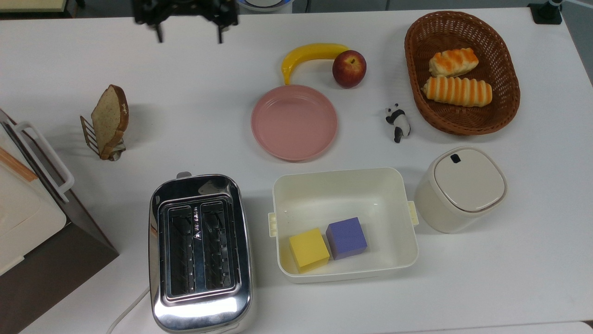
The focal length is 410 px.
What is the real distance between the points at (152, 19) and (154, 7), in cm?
2.1
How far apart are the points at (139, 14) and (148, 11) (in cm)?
2.3
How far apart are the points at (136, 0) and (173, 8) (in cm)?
5.0
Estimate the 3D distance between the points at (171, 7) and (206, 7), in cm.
4.9
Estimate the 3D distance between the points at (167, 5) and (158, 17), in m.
0.02
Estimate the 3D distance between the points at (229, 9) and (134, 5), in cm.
13.1
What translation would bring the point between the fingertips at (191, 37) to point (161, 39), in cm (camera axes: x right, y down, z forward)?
-4.1, 0.8, -1.9
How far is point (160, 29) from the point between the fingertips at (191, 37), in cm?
5.2
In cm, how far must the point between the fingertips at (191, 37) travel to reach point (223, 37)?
5.3
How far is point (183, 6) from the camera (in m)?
0.59
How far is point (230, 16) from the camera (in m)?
0.61
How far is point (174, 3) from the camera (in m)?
0.57
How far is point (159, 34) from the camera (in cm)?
63.4
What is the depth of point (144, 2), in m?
0.57
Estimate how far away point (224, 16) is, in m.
0.63
